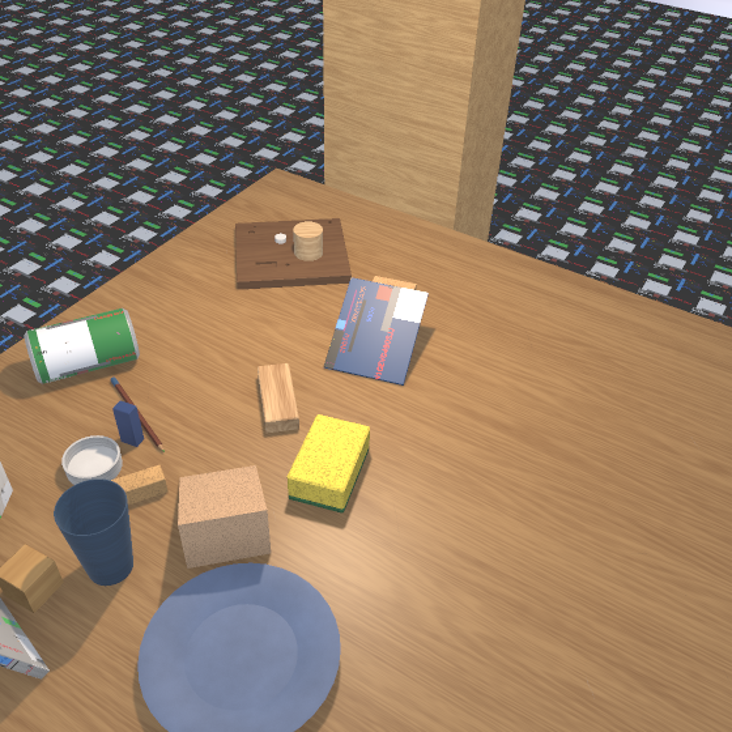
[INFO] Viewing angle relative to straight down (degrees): 47
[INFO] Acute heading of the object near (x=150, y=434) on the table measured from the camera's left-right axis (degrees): 54
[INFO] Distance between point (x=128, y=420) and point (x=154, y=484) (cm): 8.2
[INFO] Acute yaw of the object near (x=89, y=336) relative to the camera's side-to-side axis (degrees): 25
